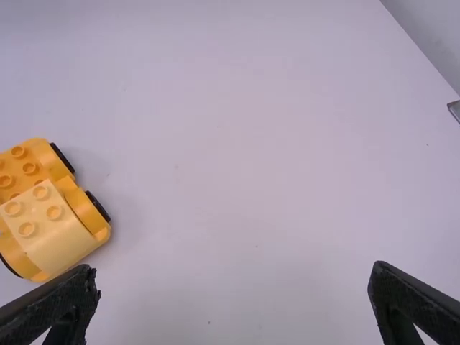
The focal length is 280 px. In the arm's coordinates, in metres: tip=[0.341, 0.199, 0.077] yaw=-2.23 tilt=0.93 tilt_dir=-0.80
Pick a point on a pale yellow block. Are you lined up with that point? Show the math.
Pale yellow block: at (62, 234)
Where the gripper would land, going straight down: (204, 298)
Offset right in the picture ≈ -0.089 m
Offset up in the picture ≈ 0.033 m
Picture right, in the arm's axes = (cos(yaw), sin(yaw)) = (cos(-2.23), sin(-2.23)) = (-0.612, -0.790)
Picture up, in the arm's axes = (-sin(yaw), cos(yaw)) = (0.790, -0.612)
Move = offset right × picture right + offset up × picture up = -0.089 × (-0.612, -0.790) + 0.033 × (0.790, -0.612) = (0.081, 0.050) m
Target = tip + move = (0.341, 0.199) + (0.081, 0.050) = (0.422, 0.249) m
Length of the move = √(0.081² + 0.050²) = 0.095 m
Lined up (within 0.02 m)? 0.095 ≥ 0.02, so no
